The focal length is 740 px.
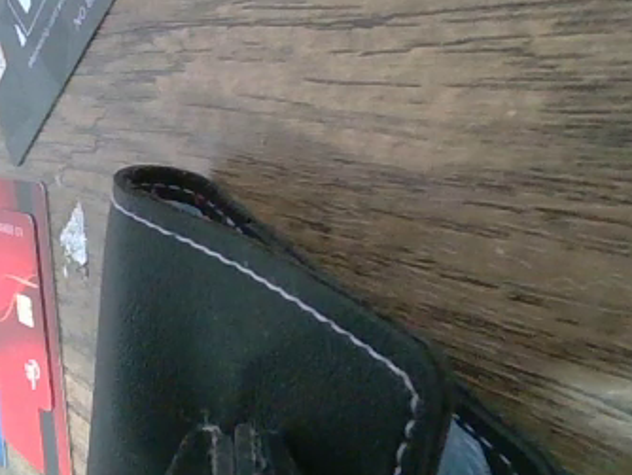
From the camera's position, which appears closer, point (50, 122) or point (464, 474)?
point (464, 474)

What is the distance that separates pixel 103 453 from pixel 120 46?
0.078 meters

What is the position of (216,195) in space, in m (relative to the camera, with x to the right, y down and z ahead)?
(-0.017, -0.007, 0.122)

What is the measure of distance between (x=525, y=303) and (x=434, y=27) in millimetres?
33

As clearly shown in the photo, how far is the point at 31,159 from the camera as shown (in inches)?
7.20

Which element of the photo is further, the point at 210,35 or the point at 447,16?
the point at 210,35

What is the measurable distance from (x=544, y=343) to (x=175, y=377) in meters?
0.053

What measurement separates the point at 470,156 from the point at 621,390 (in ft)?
0.096

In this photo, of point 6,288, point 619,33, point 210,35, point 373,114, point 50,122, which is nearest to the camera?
point 619,33

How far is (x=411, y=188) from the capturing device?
0.310 feet

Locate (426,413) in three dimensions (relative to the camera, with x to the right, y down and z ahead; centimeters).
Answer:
(1.1, 1.7, 7.6)

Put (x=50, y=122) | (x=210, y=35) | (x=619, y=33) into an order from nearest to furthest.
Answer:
(x=619, y=33) < (x=210, y=35) < (x=50, y=122)

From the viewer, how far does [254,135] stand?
0.379 ft

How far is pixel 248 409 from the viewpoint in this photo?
97 mm

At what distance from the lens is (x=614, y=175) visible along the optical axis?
76 mm

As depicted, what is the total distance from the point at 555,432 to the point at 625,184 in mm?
29

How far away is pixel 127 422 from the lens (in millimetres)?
121

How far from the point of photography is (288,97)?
0.108 m

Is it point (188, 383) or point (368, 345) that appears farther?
point (188, 383)

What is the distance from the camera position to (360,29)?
0.316 ft

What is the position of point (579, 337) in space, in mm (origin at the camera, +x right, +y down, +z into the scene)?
(27, 10, 81)

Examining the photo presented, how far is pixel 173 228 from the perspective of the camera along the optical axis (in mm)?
103
